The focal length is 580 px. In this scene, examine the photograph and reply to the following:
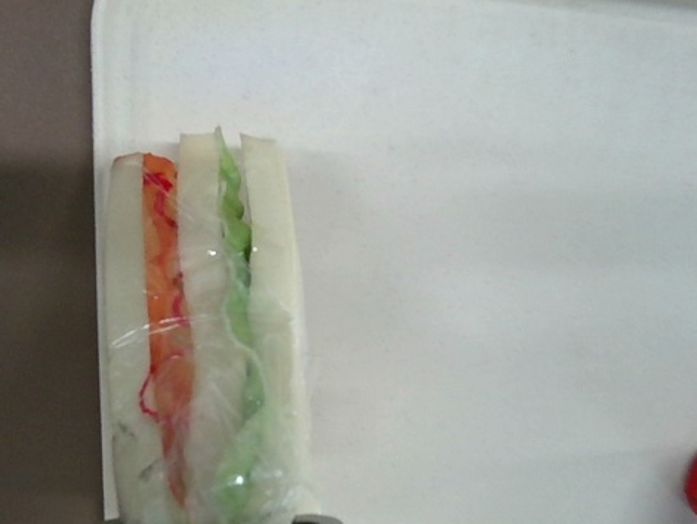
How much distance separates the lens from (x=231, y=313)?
0.130 m

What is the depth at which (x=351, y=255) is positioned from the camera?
0.221m

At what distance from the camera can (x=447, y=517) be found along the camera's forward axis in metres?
0.255

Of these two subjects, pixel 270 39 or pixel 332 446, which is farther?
pixel 332 446

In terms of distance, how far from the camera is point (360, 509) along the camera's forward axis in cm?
24.4

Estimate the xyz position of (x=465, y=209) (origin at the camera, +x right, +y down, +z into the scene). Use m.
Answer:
(0.045, -0.020, 0.229)

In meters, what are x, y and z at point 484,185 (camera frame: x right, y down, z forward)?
(0.052, -0.029, 0.229)

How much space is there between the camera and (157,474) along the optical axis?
0.362 ft

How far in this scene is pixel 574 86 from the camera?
0.753 ft

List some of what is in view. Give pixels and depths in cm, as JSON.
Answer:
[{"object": "tray", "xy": [496, 228], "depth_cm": 23.3}, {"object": "sandwich", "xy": [207, 361], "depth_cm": 12.2}]

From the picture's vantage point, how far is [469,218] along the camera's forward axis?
0.230m

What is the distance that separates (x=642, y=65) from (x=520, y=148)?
0.058 m

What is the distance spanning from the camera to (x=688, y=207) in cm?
25.2

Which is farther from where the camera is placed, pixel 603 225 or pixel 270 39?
pixel 603 225

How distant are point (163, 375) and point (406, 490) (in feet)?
0.530

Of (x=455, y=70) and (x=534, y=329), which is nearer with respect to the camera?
(x=455, y=70)

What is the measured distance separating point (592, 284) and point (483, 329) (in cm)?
5.1

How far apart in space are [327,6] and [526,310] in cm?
14.1
